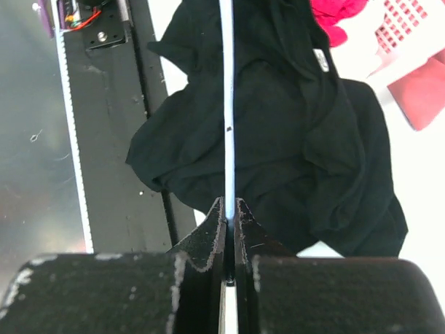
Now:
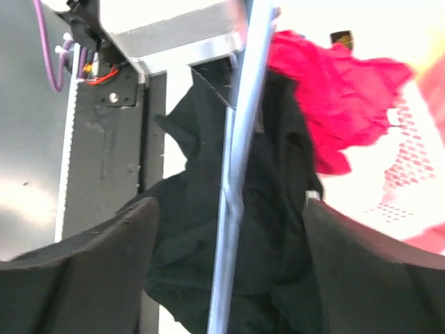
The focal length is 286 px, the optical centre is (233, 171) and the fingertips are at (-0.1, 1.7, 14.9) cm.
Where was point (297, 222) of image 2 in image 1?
[310, 74]
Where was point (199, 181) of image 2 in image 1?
[205, 83]
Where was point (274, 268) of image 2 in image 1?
[300, 120]
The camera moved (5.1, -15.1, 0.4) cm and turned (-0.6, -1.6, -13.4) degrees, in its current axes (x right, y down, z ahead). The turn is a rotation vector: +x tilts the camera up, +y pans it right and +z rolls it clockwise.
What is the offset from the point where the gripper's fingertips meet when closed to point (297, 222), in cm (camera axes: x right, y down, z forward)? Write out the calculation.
Same point in image 1: (310, 74)
Lens distortion: small
Corrected for the turn = (310, 74) rotated by (0.6, 1.6, 13.4) degrees = (340, 91)
Shift in y = 91 - 222 = -131 px
Pixels from centre = 91 - 171 = -80 px
Depth = (focal length * move down - pixels from centre * move ahead) / shift = (286 * (-15.1) - (-80) * 0.4) / (-131) = (-4318.6 - (-32)) / (-131) = -4286.6 / (-131) = 32.7 cm
Right of the camera = (x - centre x) * depth / focal length = (297 - 233) * 32.7 / 286 = 7.3 cm
Down from the camera = (y - centre y) * depth / focal length = (222 - 171) * 32.7 / 286 = 5.8 cm
Offset = (right, down, depth) - fingertips = (7.3, 5.8, 32.7) - (-0.1, 1.7, 14.9) = (7.4, 4.1, 17.8) cm
Between the fingers? no
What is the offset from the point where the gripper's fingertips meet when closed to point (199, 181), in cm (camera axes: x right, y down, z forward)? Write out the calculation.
Same point in image 1: (205, 83)
Lens distortion: small
Corrected for the turn = (205, 83) rotated by (0.6, 1.6, 13.4) degrees = (234, 77)
Shift in y = 77 - 181 = -104 px
Pixels from centre = 77 - 171 = -94 px
Depth = (focal length * move down - pixels from centre * move ahead) / shift = (286 * (-15.1) - (-94) * 0.4) / (-104) = (-4318.6 - (-37.6)) / (-104) = -4281 / (-104) = 41.2 cm
Right of the camera = (x - centre x) * depth / focal length = (199 - 233) * 41.2 / 286 = -4.9 cm
Down from the camera = (y - centre y) * depth / focal length = (181 - 171) * 41.2 / 286 = 1.4 cm
Offset = (right, down, depth) - fingertips = (-4.9, 1.4, 41.2) - (-0.1, 1.7, 14.9) = (-4.8, -0.3, 26.3) cm
Between the fingers? no
